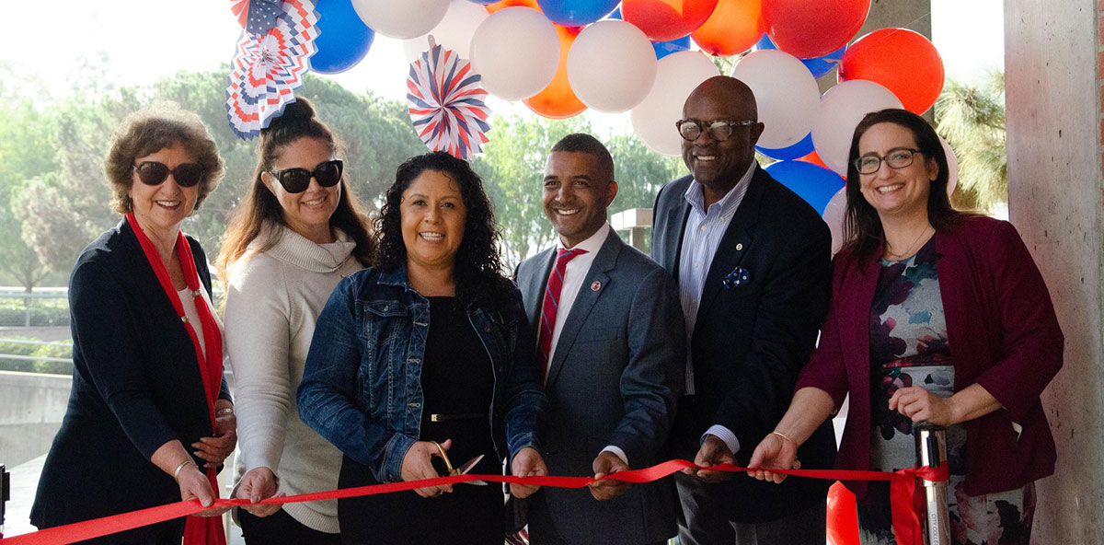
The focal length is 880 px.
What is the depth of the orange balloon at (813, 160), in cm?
385.7
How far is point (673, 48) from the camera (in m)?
3.742
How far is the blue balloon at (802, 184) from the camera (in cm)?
361.9
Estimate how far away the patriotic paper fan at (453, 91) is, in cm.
292.8
